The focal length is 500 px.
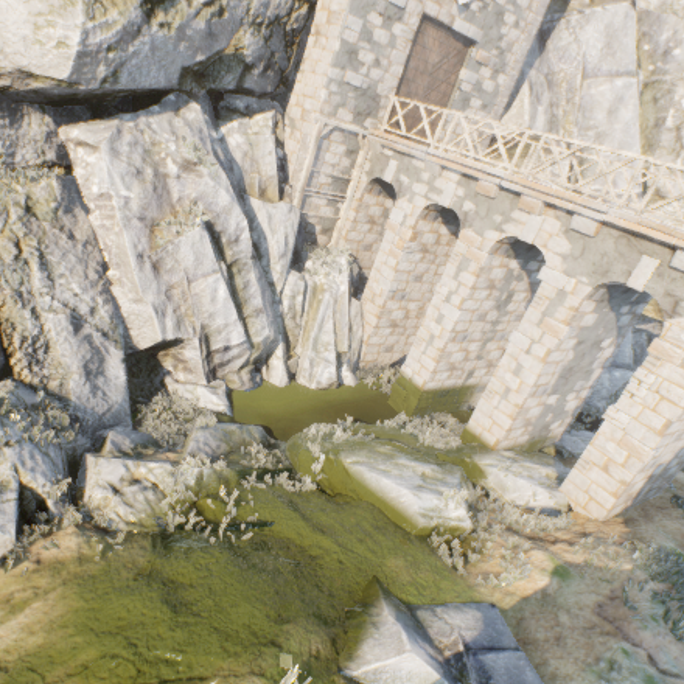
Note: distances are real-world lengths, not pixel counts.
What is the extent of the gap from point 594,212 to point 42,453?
531 inches

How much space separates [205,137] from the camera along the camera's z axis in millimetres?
14406

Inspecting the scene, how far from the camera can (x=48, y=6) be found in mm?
10604

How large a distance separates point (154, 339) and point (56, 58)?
7.13 m

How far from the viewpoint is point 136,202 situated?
42.6ft

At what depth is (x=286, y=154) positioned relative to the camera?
18052mm

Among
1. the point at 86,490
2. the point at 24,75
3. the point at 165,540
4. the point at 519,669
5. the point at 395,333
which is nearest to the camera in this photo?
the point at 519,669

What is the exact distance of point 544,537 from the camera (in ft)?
39.3

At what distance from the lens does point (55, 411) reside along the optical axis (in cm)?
1078

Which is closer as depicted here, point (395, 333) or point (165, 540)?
point (165, 540)

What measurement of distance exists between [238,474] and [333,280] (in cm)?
898

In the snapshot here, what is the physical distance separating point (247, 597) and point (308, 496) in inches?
131

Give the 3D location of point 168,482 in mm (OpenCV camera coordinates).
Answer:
(-3664, 2944, 10144)

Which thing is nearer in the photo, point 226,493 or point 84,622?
point 84,622

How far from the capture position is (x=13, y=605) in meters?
7.64

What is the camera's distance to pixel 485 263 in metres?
15.0

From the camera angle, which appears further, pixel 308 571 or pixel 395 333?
pixel 395 333

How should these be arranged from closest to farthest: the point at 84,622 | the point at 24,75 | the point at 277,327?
the point at 84,622 < the point at 24,75 < the point at 277,327

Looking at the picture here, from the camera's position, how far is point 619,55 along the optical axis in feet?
78.5

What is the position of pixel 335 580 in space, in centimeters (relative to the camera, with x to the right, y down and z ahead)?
(-18, 444, 937)

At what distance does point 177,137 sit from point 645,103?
2301cm

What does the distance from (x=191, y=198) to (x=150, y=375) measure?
531 cm

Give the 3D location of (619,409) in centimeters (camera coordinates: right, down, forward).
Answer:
(639, 157, 1239)
